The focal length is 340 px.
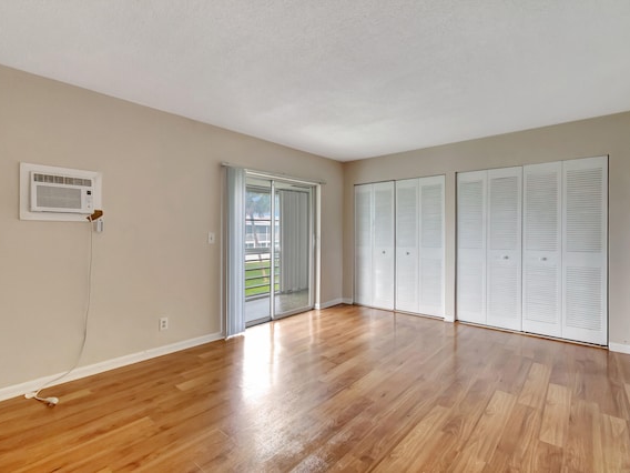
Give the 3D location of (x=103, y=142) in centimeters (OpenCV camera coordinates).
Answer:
(-188, -83, 301)

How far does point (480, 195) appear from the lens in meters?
4.49

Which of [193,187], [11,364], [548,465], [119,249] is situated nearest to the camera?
[548,465]

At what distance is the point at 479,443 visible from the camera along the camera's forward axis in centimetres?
204

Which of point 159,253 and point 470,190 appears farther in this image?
point 470,190

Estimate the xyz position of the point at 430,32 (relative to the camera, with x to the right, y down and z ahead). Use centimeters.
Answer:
(70, -124, 208)

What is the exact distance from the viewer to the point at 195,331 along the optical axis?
3742 mm

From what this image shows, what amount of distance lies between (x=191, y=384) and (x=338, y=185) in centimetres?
397

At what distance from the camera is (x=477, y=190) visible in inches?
178

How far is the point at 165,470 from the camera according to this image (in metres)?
1.77

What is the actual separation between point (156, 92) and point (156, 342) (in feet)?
7.80

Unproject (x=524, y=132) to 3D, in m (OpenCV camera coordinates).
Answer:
(2.51, -1.25, 4.15)

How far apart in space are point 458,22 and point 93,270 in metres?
3.31

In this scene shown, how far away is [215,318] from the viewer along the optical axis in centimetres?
393

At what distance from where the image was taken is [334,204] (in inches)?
226

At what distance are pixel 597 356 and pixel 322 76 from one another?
12.4 ft

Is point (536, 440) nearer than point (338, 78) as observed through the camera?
Yes

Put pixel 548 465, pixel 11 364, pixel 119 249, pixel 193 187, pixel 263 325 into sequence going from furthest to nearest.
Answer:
pixel 263 325 → pixel 193 187 → pixel 119 249 → pixel 11 364 → pixel 548 465

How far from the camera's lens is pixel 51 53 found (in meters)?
2.33

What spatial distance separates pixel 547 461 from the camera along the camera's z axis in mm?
1885

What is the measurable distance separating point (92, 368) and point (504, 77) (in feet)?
13.7

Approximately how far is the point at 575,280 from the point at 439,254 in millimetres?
1533

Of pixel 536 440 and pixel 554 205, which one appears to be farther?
pixel 554 205
